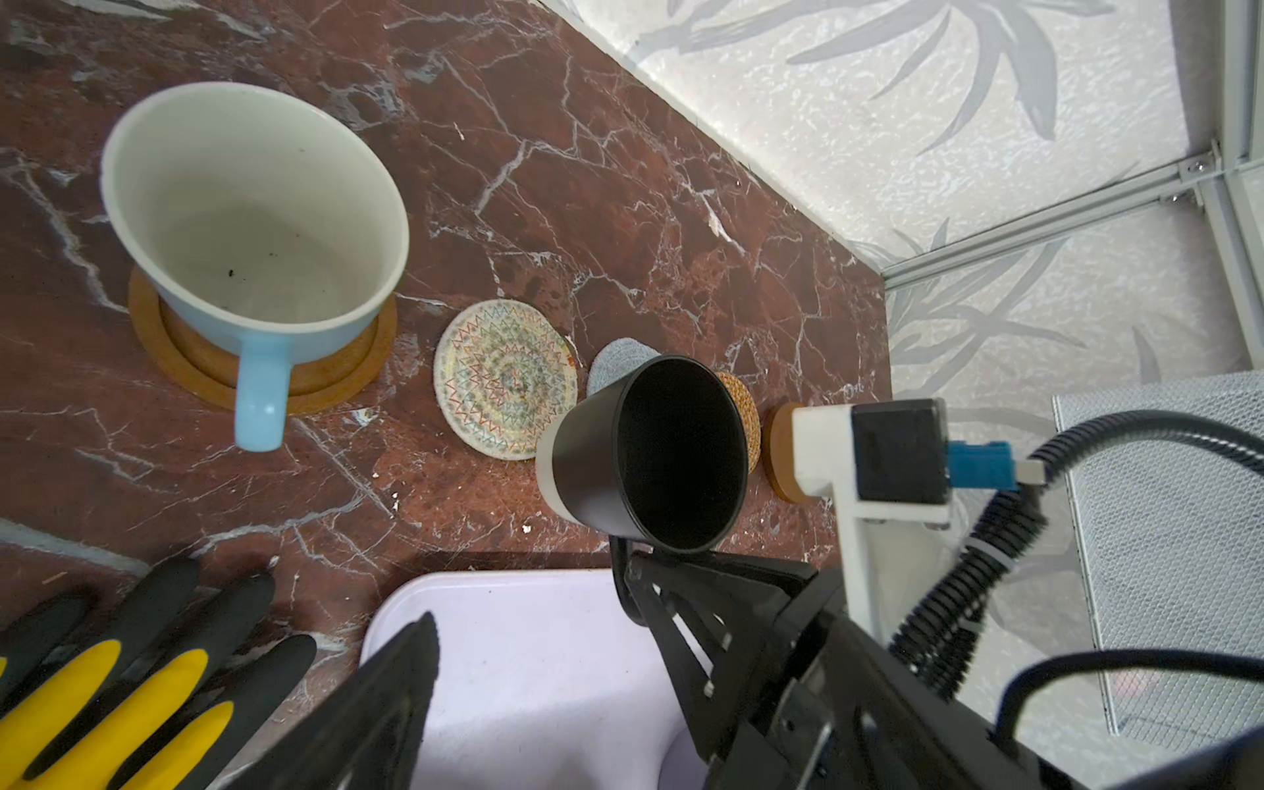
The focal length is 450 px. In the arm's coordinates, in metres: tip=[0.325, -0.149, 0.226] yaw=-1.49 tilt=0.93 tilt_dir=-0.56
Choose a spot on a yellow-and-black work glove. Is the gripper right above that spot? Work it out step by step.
Yellow-and-black work glove: pixel (103, 725)
Where the gripper would land: (391, 559)
Error right in the image ~ -0.099 m
Error up in the image ~ -0.047 m
Image right, in the arm's axes = (cos(yaw), sin(yaw)) = (cos(-1.49), sin(-1.49)) = (0.081, -0.997)
Image up, in the arm's axes = (-sin(yaw), cos(yaw)) = (0.997, 0.081)
Move = error right * image right + error up * image up = -0.099 * (0.081, -0.997) + (-0.047) * (0.997, 0.081) = (-0.055, 0.095) m
Goal = tip + move = (0.325, -0.149) + (-0.055, 0.095) = (0.270, -0.054) m
Length of the move = sqrt((-0.055)**2 + 0.095**2) = 0.110 m
Lined up (within 0.02 m)? 0.110 >= 0.02, so no
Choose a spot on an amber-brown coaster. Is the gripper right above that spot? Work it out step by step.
Amber-brown coaster: pixel (199, 366)
Where the gripper would land: (391, 559)
Error right in the image ~ -0.095 m
Error up in the image ~ 0.089 m
Image right, in the arm's axes = (cos(yaw), sin(yaw)) = (cos(-1.49), sin(-1.49)) = (0.081, -0.997)
Image up, in the arm's axes = (-sin(yaw), cos(yaw)) = (0.997, 0.081)
Move = error right * image right + error up * image up = -0.095 * (0.081, -0.997) + 0.089 * (0.997, 0.081) = (0.081, 0.102) m
Goal = tip + move = (0.325, -0.149) + (0.081, 0.102) = (0.406, -0.047) m
Length of the move = sqrt(0.081**2 + 0.102**2) = 0.130 m
Lined up (within 0.02 m)? 0.130 >= 0.02, so no
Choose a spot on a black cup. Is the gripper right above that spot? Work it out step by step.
Black cup: pixel (673, 448)
Where the gripper would land: (391, 559)
Error right in the image ~ 0.133 m
Error up in the image ~ 0.059 m
Image right, in the arm's axes = (cos(yaw), sin(yaw)) = (cos(-1.49), sin(-1.49)) = (0.081, -0.997)
Image up, in the arm's axes = (-sin(yaw), cos(yaw)) = (0.997, 0.081)
Move = error right * image right + error up * image up = 0.133 * (0.081, -0.997) + 0.059 * (0.997, 0.081) = (0.070, -0.128) m
Goal = tip + move = (0.325, -0.149) + (0.070, -0.128) = (0.395, -0.277) m
Length of the move = sqrt(0.070**2 + (-0.128)**2) = 0.146 m
Lined up (within 0.02 m)? 0.146 >= 0.02, so no
